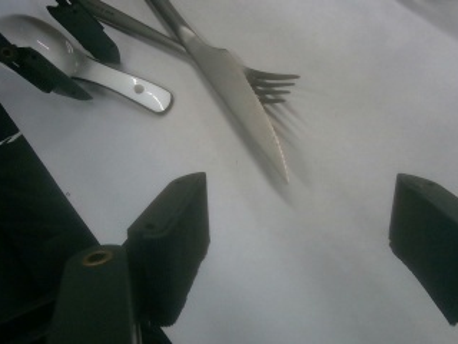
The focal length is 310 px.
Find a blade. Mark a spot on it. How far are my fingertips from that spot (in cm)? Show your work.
Where the fingertips would meet: at (296, 190), depth ~ 11.2 cm
Blade: at (222, 70), depth ~ 19.0 cm
Ahead = object depth - fingertip depth = 19.0 - 11.2 = 7.8 cm
Right of the fingertips ~ -3.9 cm
Down from the fingertips ~ -6.8 cm
Total distance = sqrt(ahead**2 + right**2 + down**2) = sqrt(7.8**2 + (-3.9)**2 + (-6.8)**2) = 11.1 cm
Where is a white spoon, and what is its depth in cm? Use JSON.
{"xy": [27, 32], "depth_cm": 21.1}
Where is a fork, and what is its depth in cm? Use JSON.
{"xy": [266, 82], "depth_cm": 19.8}
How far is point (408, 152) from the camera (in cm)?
17.6
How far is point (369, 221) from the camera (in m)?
0.169
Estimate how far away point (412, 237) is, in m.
0.087
